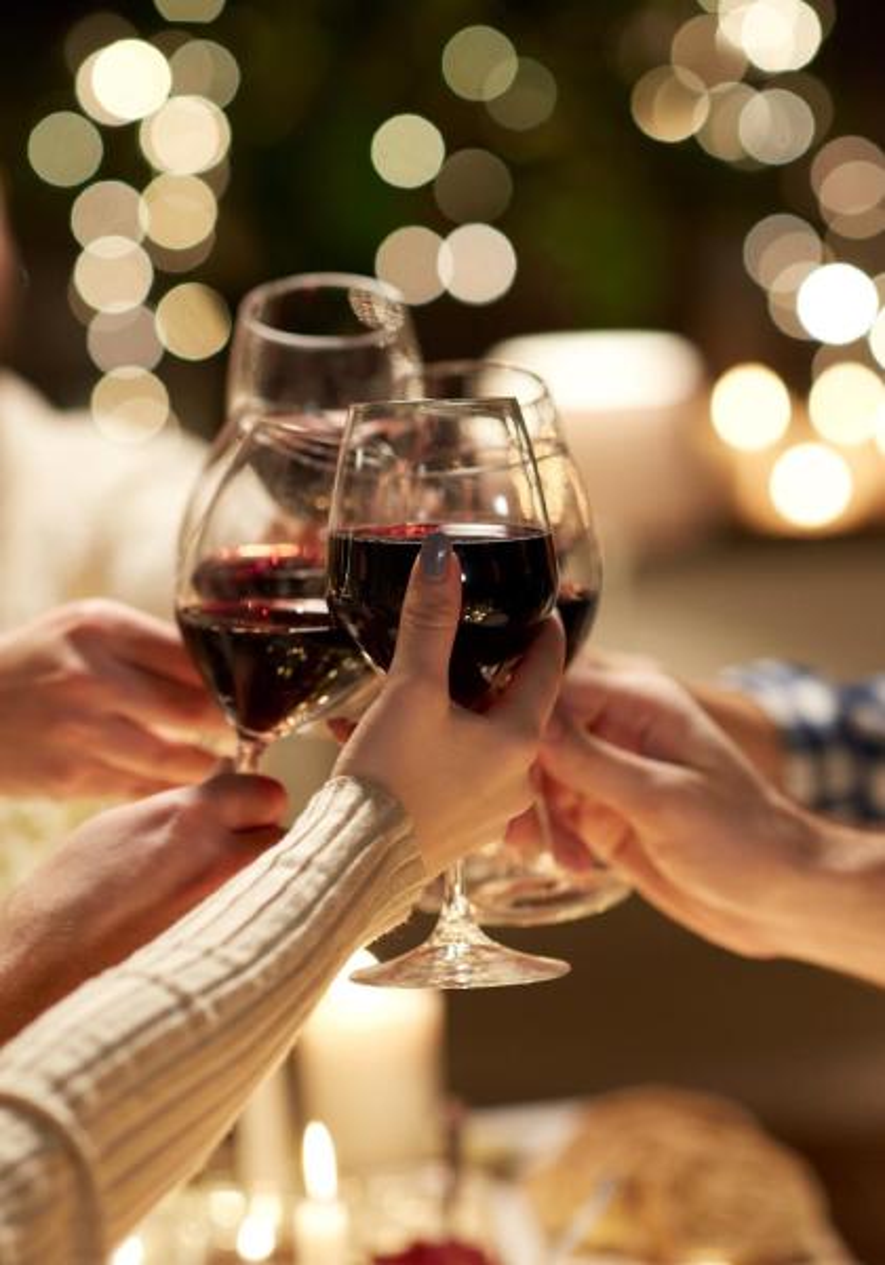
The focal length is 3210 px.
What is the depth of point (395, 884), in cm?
110.9
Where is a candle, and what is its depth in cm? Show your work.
Pixel: (374, 1069)
Opposite edges: (361, 951), (386, 1162)
Size in the image = sqrt((386 - 361)^2 + (1162 - 951)^2) = 212 px
Actual size ≈ 10.9 cm
Distance from the camera = focal length * actual size / size in the image = 3210 * 10.9 / 212 = 165.0 cm
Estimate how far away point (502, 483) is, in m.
1.19
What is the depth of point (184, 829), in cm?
120.6
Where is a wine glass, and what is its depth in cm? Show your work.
Pixel: (498, 597)
Opposite edges: (435, 403), (468, 985)
Size in the image = sqrt((468 - 435)^2 + (985 - 403)^2) = 583 px
Actual size ≈ 21.5 cm
Distance from the camera = focal length * actual size / size in the image = 3210 * 21.5 / 583 = 118.4 cm
